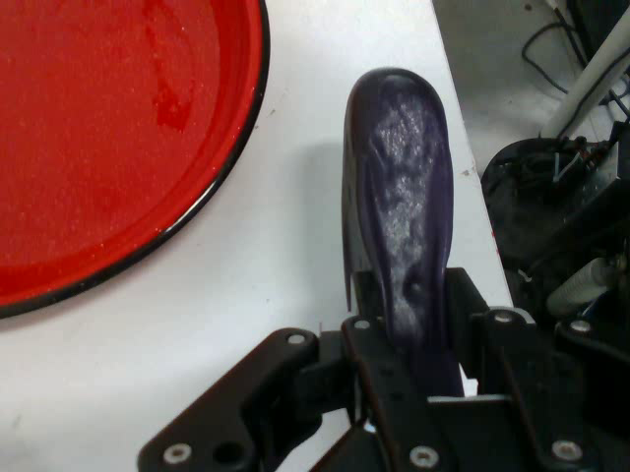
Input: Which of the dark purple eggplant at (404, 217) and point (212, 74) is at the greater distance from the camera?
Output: point (212, 74)
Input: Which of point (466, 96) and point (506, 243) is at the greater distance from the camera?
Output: point (466, 96)
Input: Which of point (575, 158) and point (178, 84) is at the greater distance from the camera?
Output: point (575, 158)
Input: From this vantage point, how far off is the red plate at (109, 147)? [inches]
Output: 11 inches
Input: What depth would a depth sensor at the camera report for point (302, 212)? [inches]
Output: 11 inches
